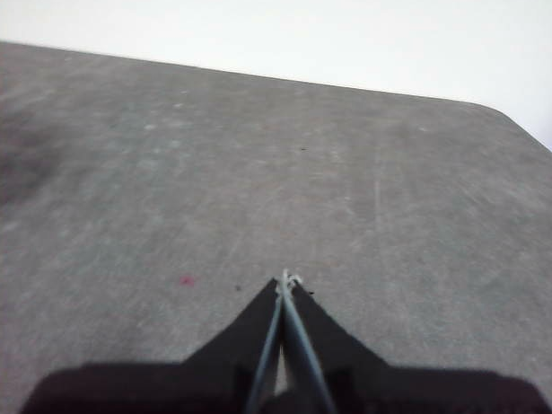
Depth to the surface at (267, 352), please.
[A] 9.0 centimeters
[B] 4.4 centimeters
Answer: A
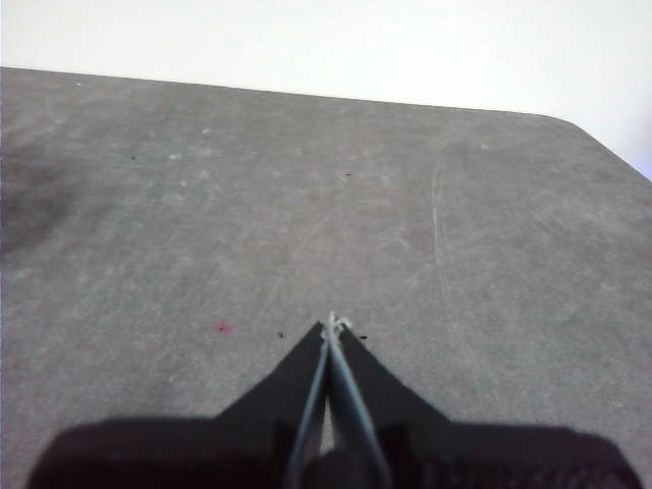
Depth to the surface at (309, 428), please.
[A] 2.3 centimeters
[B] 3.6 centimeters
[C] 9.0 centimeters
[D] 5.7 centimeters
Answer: C
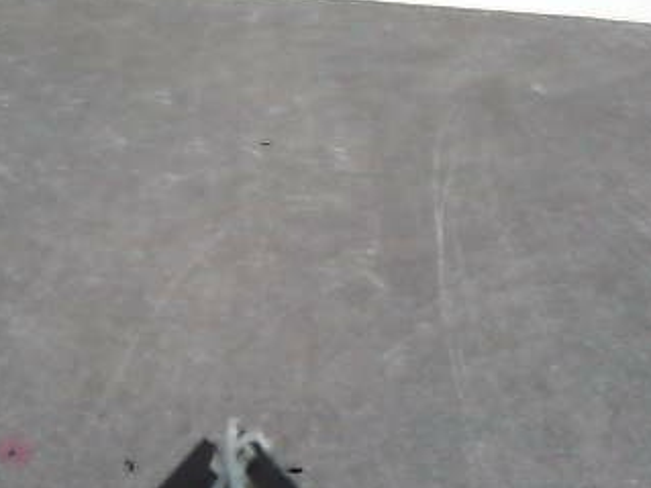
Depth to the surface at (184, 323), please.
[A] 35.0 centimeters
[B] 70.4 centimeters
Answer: A
